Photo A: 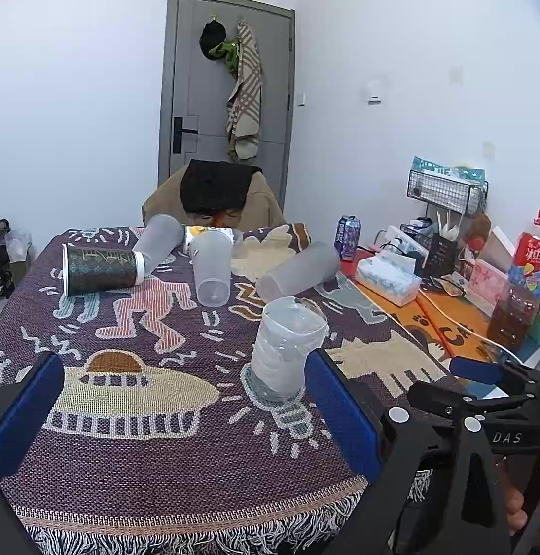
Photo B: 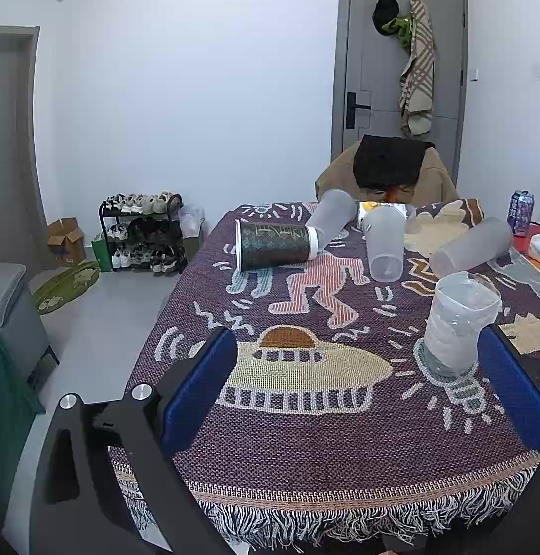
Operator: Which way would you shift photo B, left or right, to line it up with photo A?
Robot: left
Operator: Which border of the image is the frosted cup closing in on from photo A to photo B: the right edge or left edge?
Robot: right edge
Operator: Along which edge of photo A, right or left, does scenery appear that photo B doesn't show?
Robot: right
